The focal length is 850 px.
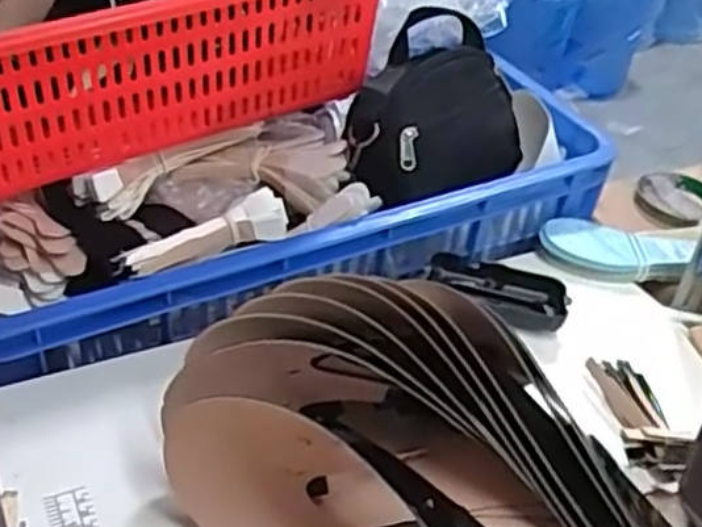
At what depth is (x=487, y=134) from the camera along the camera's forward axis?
29.77 inches

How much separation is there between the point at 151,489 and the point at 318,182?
285 millimetres

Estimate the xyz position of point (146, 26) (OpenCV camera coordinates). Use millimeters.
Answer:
(-141, -163, 574)

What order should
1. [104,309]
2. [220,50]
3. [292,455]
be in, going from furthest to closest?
[220,50] > [104,309] > [292,455]

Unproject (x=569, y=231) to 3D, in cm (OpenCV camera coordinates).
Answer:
(18.7, -2.8, 75.2)

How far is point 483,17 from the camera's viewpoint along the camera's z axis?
0.900 meters

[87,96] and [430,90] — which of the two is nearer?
[87,96]

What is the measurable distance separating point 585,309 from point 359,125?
229 millimetres

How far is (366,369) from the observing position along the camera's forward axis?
542 mm

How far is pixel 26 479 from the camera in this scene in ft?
1.666

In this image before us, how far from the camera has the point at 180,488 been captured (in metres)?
0.506

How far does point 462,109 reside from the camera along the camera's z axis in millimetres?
740

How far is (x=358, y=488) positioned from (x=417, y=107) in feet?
1.085

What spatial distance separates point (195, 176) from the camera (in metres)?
0.713

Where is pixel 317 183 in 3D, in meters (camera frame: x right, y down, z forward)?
(-0.028, -0.066, 0.693)

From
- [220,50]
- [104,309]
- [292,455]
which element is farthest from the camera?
[220,50]

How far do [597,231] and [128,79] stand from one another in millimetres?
419

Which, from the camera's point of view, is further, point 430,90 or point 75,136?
point 430,90

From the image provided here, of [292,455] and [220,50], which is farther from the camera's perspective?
[220,50]

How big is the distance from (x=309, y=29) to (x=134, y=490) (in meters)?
0.379

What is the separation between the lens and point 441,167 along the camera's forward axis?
715mm

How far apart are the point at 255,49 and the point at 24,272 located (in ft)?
0.796

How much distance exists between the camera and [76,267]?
60.2 cm
